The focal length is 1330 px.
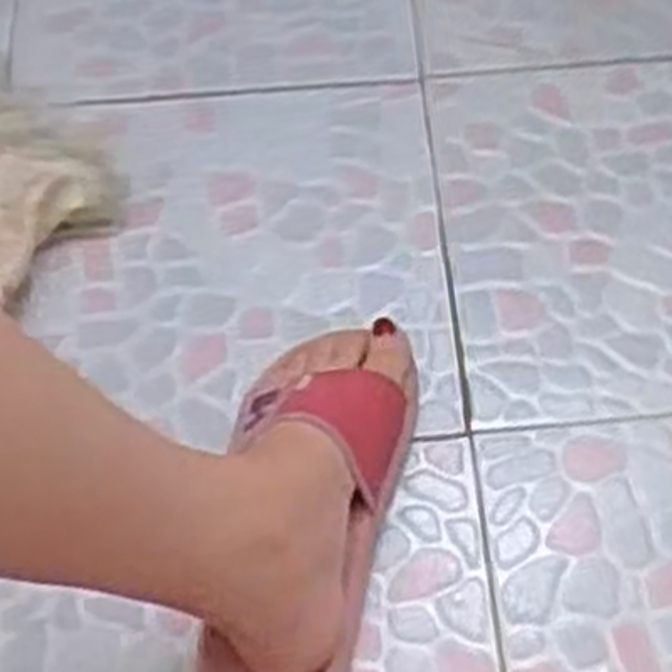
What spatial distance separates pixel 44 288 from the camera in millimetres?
846

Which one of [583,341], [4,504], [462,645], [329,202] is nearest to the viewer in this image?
[4,504]

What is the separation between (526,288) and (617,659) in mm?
242

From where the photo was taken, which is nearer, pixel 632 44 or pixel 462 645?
pixel 462 645

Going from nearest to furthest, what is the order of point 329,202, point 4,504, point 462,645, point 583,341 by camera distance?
1. point 4,504
2. point 462,645
3. point 583,341
4. point 329,202

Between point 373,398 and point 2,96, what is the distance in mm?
338

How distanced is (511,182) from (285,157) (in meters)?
0.15

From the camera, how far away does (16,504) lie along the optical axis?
490 mm

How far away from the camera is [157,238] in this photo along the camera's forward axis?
2.834ft

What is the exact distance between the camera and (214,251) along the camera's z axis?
0.86 m

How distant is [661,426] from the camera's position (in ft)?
2.53

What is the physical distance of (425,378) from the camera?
798mm

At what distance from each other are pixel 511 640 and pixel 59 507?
0.975 ft

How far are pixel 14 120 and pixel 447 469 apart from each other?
363mm

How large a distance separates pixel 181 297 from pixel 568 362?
243mm

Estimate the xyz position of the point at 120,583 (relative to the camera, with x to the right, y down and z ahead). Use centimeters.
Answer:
(-8.9, 10.3, 57.1)

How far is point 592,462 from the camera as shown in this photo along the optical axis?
762 mm

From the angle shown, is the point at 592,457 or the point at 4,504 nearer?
the point at 4,504

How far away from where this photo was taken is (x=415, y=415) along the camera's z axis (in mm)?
763

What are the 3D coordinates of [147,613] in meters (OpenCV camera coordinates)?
(-0.098, 0.147, 0.723)

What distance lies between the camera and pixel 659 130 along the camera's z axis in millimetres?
888

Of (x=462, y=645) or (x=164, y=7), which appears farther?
(x=164, y=7)

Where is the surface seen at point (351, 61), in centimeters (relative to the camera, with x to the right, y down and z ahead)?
(1.1, -19.5, 94.9)
